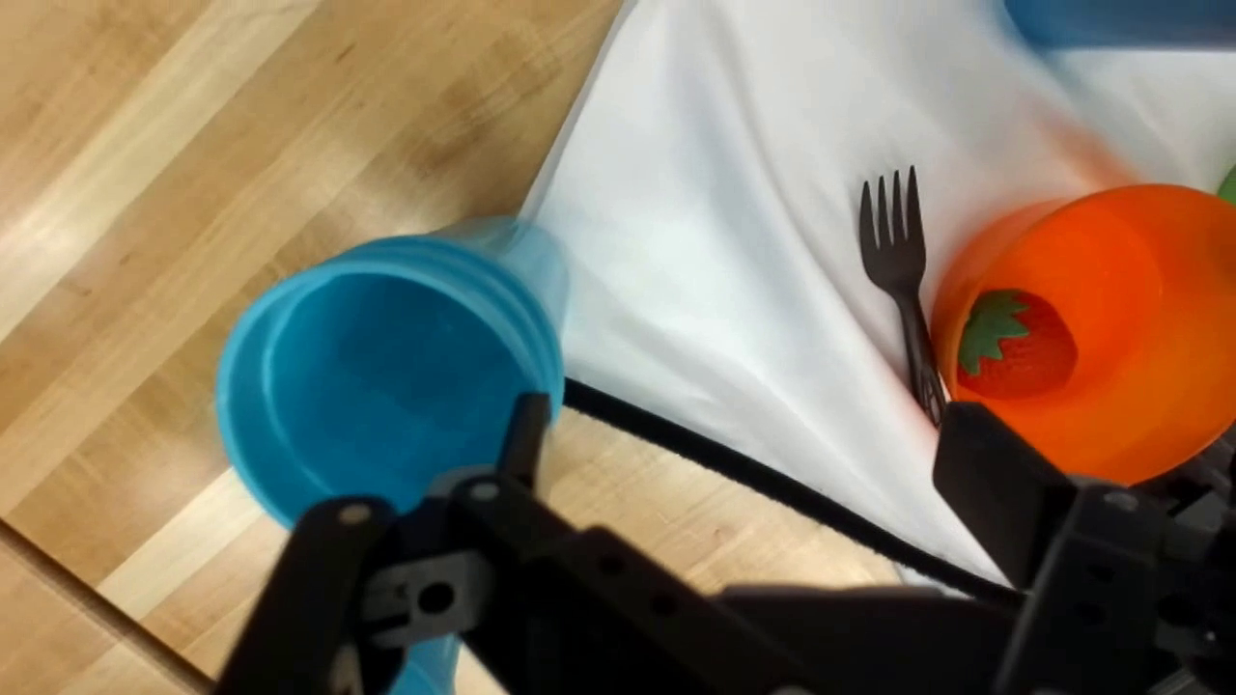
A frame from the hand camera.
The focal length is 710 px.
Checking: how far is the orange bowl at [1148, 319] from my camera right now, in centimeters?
Roughly 30.1 cm from the viewpoint.
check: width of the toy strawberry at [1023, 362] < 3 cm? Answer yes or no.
no
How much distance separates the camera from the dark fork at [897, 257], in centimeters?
Roughly 29.5 cm.
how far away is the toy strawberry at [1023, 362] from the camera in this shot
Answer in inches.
Around 10.7 in.
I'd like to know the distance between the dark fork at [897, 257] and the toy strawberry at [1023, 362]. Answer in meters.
Somewhere around 0.063 m.
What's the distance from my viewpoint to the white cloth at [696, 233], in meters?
Maybe 0.290 m.
